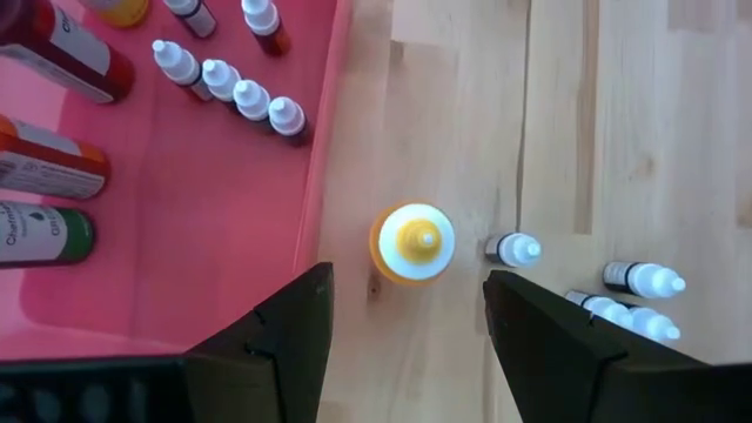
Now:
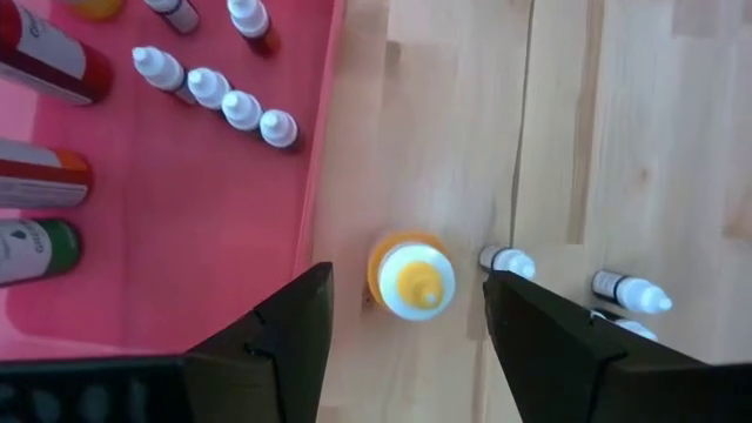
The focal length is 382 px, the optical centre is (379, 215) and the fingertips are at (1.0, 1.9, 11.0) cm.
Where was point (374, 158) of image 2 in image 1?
[378, 149]
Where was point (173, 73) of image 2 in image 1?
[189, 66]
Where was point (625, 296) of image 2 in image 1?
[637, 281]
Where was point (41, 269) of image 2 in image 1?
[56, 252]
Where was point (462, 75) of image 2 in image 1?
[463, 72]
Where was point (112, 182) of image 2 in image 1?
[128, 175]
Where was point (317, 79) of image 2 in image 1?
[322, 73]
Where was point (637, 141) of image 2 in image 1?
[640, 133]
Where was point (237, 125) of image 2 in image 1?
[248, 113]
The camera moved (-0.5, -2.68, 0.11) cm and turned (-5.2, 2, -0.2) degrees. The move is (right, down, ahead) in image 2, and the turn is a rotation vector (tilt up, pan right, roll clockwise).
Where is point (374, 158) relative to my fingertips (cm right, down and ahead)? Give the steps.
Same point in image 1: (378, 149)
Lens distortion: small
Without the rotation = (378, 149) rotated by (5.2, -2, 0.2) degrees = (365, 113)
Shift in y = 113 - 158 = -45 px
Pixels from centre = 113 - 215 = -102 px
Depth = (focal length * move down - pixels from centre * move ahead) / shift = (382 * (-2.68) - (-102) * 0.11) / (-45) = (-1023.76 - (-11.22)) / (-45) = -1012.54 / (-45) = 22.5 cm
Right of the camera = (x - centre x) * depth / focal length = (374 - 379) * 22.5 / 382 = -0.3 cm
Down from the camera = (y - centre y) * depth / focal length = (158 - 215) * 22.5 / 382 = -3.4 cm
From the fingertips = (right, down, depth) - fingertips = (-0.3, -3.4, 22.5) - (1.0, 1.9, 11.0) = (-1.3, -5.3, 11.5) cm
Between the fingers? no
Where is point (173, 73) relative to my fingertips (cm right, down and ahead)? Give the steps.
Same point in image 1: (189, 66)
Lens distortion: small
Without the rotation = (189, 66) rotated by (5.2, -2, 0.2) degrees = (164, 20)
Shift in y = 20 - 73 = -53 px
Pixels from centre = 20 - 215 = -195 px
Depth = (focal length * move down - pixels from centre * move ahead) / shift = (382 * (-2.68) - (-195) * 0.11) / (-53) = (-1023.76 - (-21.45)) / (-53) = -1002.31 / (-53) = 18.9 cm
Right of the camera: about -10.4 cm
Down from the camera: about -7.1 cm
From the fingertips = (right, down, depth) - fingertips = (-10.4, -7.1, 18.9) - (1.0, 1.9, 11.0) = (-11.4, -9.0, 7.9) cm
Between the fingers? no
